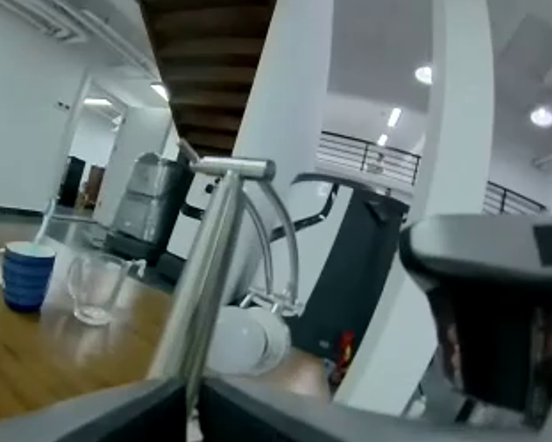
- Report the point-to-point distance between the point at [272, 105] and the pole located at [213, 261]. Report lengths in inches.
- 54.4 inches
- Tell me whether the point at [421, 320] is closer to the camera than the pole located at [213, 261].
- no
- Find the distance between the point at [96, 352] and the camera. Report lengths in inches.
- 10.0 inches
- Which of the point at [238, 50] and the point at [272, 105] is the camera farther from?
- the point at [238, 50]
- Tell me how far into the scene the point at [393, 377] sits, measured from the camera. Report lengths in inches.
- 36.5 inches
- Checking: how far is the point at [217, 212] from my camera right now (inches)?
- 5.5 inches
